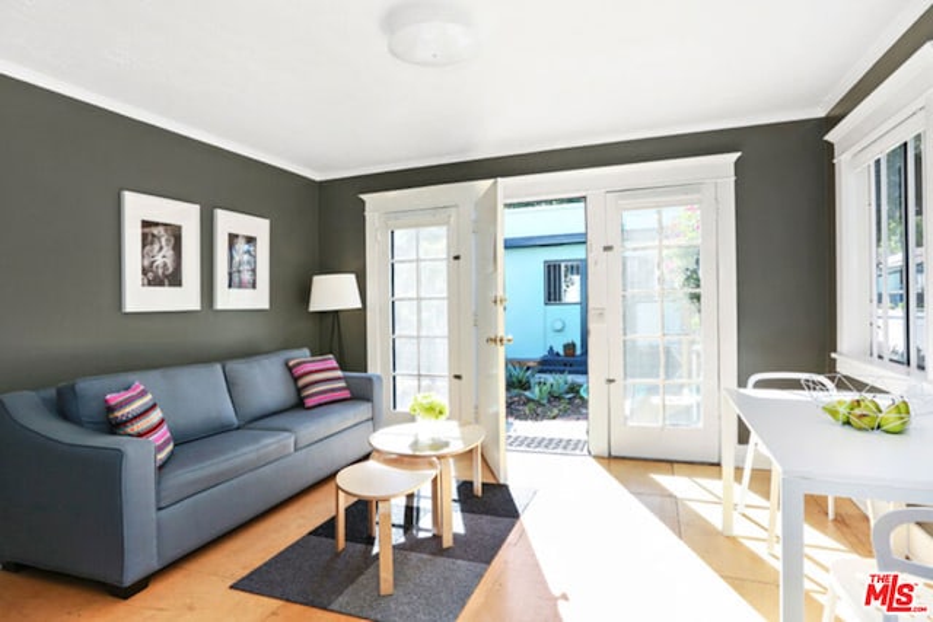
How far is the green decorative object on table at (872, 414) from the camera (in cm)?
169.1
